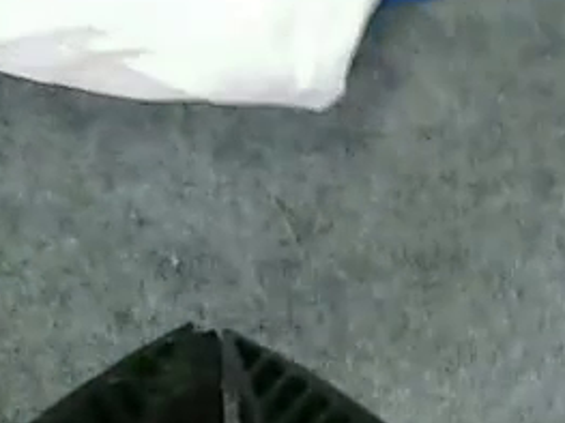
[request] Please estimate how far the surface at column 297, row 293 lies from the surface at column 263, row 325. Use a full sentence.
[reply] distance from the surface at column 297, row 293 to the surface at column 263, row 325 is roughly 1.4 centimeters
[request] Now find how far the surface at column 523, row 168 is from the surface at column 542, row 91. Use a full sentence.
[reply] The straight-line distance between the surface at column 542, row 91 and the surface at column 523, row 168 is 2.6 centimeters.
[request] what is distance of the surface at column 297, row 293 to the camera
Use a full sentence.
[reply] The surface at column 297, row 293 lies at roughly 29.9 centimeters from the camera.
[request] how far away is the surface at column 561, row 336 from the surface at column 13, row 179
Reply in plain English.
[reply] Straight-line distance, the surface at column 13, row 179 to the surface at column 561, row 336: 18.6 centimeters.
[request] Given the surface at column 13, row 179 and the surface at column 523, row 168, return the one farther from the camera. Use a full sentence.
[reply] Between the surface at column 523, row 168 and the surface at column 13, row 179, the one that lies farther from the camera is the surface at column 523, row 168.
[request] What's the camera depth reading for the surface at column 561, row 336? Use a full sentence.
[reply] The surface at column 561, row 336 has a depth from the camera of 33.0 centimeters.
